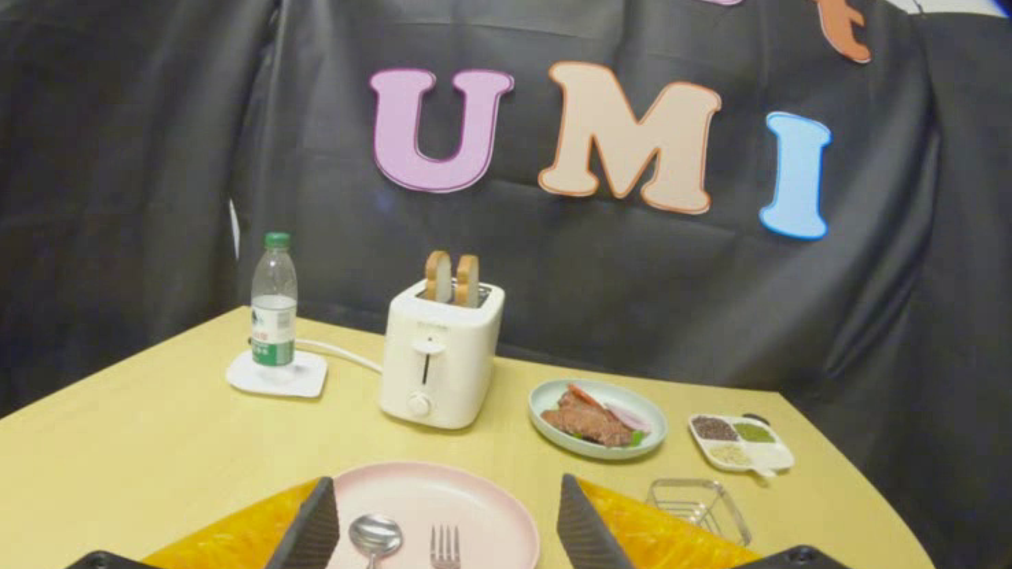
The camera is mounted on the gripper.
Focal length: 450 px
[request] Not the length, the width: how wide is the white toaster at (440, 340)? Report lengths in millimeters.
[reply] 127 mm or so.
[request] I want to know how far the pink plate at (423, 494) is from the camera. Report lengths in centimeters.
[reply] That's 40.5 cm.
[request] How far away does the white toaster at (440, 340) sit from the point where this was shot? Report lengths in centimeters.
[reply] Somewhere near 50.0 cm.
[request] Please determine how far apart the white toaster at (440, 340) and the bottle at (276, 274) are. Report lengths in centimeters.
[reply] 23.5 cm
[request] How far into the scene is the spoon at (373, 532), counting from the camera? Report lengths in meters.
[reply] 0.335 m.
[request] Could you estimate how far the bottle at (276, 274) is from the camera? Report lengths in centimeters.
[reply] Its depth is about 54.0 cm.
